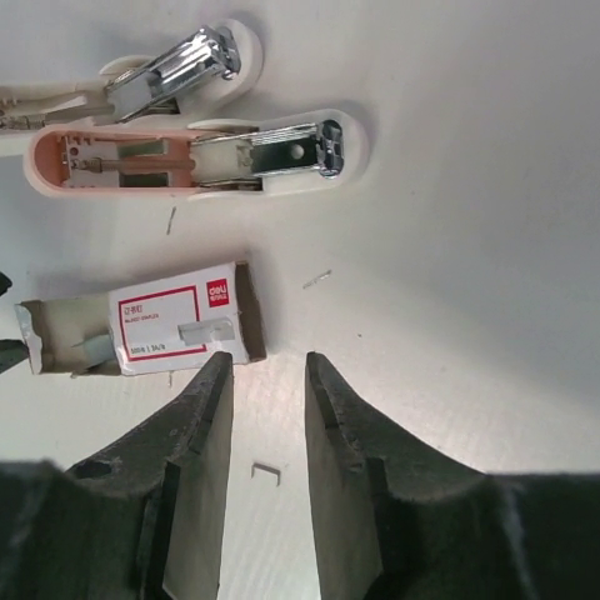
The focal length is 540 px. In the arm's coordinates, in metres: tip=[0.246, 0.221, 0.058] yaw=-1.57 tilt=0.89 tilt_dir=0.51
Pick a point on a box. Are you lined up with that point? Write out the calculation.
Box: at (183, 318)
Where the gripper would land, going straight down: (343, 329)
Gap right in the image ≈ -0.061 m
Gap up in the image ≈ 0.001 m
Image right, in the arm's axes = (cos(yaw), sin(yaw)) = (cos(-1.57), sin(-1.57)) = (0.001, -1.000)
Image up, in the arm's axes = (-sin(yaw), cos(yaw)) = (1.000, 0.001)
Move = gap right * image right + gap up * image up = -0.061 * (0.001, -1.000) + 0.001 * (1.000, 0.001) = (0.001, 0.061) m
New position = tip + move = (0.246, 0.221) + (0.001, 0.061) = (0.247, 0.282) m
Distance to move = sqrt(0.001^2 + 0.061^2) = 0.061 m
Lined up (within 0.02 m)? 0.061 >= 0.02, so no
